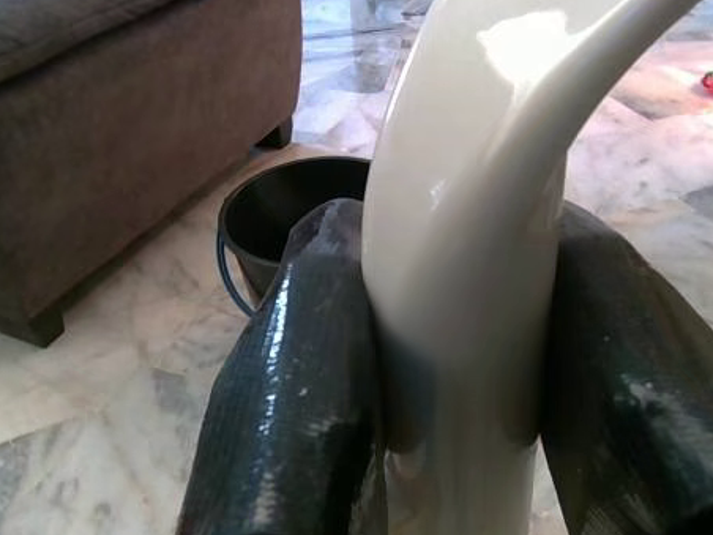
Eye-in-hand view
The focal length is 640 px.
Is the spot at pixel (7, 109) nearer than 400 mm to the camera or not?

No.

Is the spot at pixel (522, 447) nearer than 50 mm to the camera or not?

No.

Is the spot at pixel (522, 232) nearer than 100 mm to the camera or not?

Yes.

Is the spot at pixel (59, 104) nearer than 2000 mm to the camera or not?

Yes.

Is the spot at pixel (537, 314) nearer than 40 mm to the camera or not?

No.

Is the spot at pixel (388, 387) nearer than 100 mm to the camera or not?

Yes.

